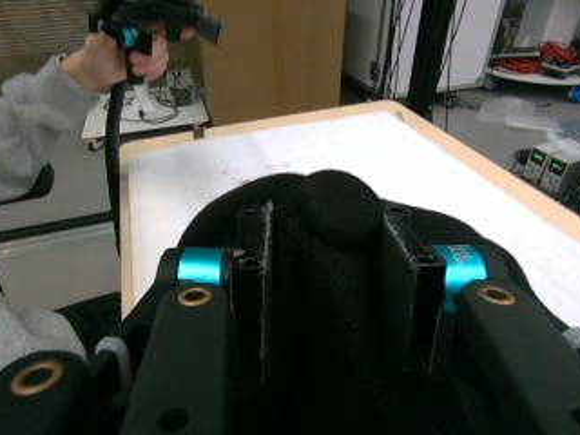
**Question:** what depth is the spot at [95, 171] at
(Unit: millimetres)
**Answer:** Maybe 1933 millimetres.

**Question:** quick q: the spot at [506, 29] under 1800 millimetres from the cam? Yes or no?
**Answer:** No

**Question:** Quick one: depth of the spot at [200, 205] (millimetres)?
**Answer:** I'd estimate 551 millimetres.

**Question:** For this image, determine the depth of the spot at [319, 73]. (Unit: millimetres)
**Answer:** 2170 millimetres from the camera.

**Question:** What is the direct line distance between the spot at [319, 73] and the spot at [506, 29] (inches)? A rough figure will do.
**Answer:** I get 65 inches.

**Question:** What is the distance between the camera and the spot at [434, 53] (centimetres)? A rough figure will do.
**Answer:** That's 144 centimetres.

